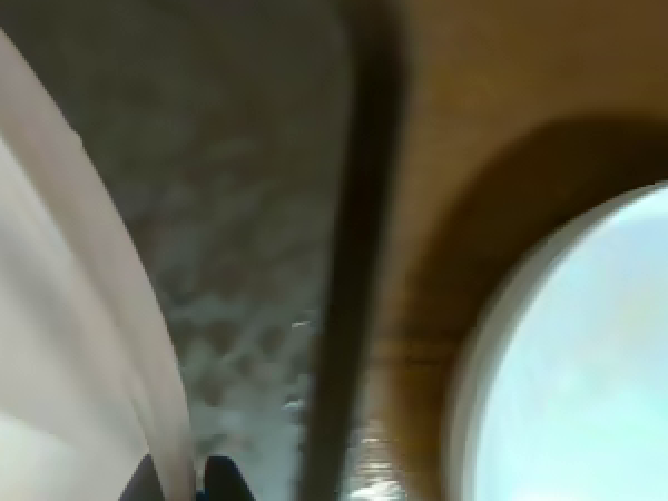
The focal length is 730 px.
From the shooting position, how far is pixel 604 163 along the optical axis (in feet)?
0.958

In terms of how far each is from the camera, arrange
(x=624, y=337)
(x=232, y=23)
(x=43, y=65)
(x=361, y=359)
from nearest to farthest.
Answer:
1. (x=43, y=65)
2. (x=232, y=23)
3. (x=361, y=359)
4. (x=624, y=337)

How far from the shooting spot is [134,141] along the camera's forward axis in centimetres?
21.1

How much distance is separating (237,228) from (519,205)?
0.354ft

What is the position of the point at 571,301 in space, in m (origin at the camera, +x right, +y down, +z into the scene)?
(0.082, 0.018, 0.279)

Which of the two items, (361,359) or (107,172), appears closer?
(107,172)

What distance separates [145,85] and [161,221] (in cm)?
4.2

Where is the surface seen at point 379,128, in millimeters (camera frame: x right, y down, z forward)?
(14, -41, 247)

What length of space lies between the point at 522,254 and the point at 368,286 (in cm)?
6.3

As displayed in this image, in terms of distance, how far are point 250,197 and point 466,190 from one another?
3.19 inches

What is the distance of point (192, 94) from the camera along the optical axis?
21.7cm

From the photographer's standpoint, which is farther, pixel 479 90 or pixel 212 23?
pixel 479 90

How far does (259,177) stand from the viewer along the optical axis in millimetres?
230

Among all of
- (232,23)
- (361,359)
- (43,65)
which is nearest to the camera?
(43,65)

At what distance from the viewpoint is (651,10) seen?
0.294 meters

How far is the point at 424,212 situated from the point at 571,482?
0.120m

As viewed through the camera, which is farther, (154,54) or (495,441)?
(495,441)

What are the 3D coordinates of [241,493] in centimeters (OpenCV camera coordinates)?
(-1.0, 2.7, 8.0)

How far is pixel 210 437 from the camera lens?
232 millimetres

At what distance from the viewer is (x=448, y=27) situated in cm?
25.7

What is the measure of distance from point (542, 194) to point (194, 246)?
13.2 cm

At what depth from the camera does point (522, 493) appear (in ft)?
0.938

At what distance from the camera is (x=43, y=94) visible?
0.197 m
